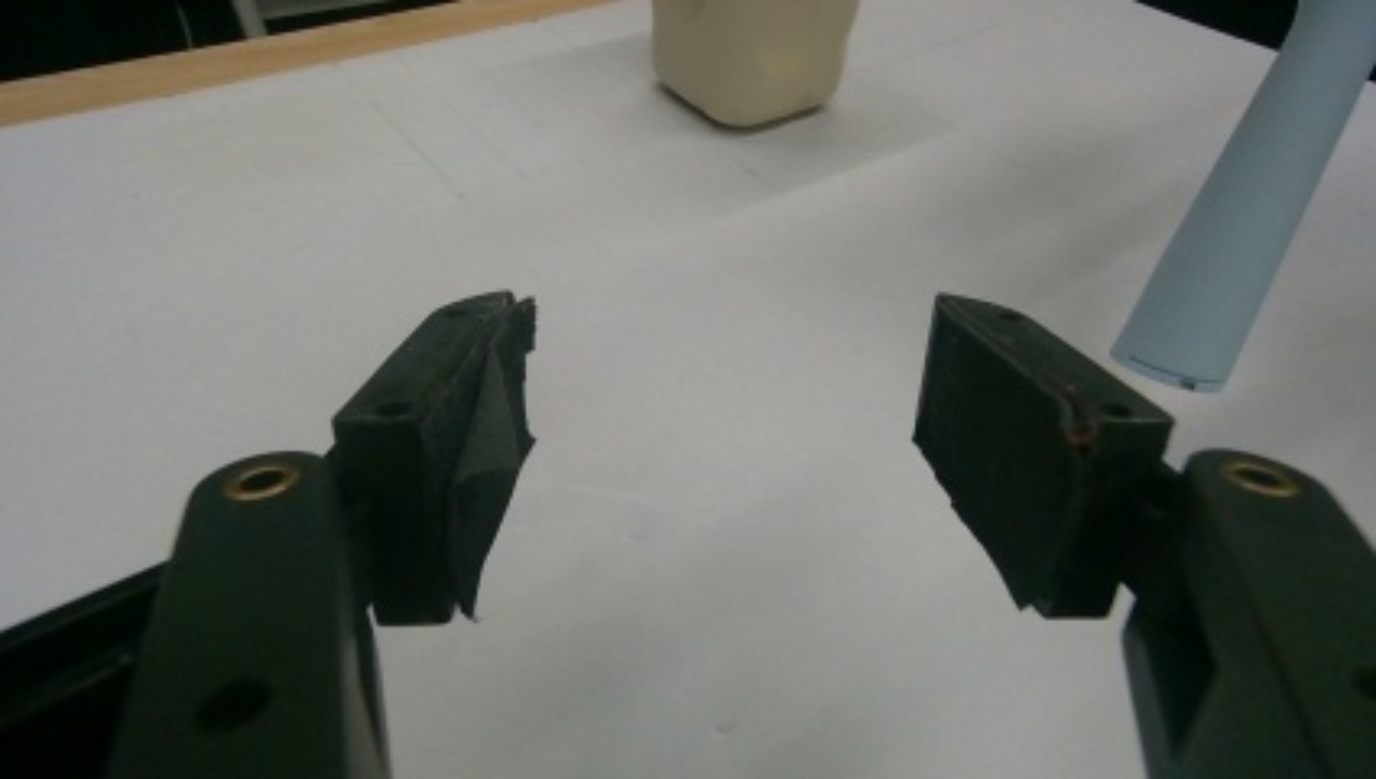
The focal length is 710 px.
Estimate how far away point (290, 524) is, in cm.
6.5
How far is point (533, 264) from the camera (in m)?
0.272
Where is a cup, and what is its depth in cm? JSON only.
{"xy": [754, 53], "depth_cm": 31.4}
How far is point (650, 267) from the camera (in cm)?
27.5
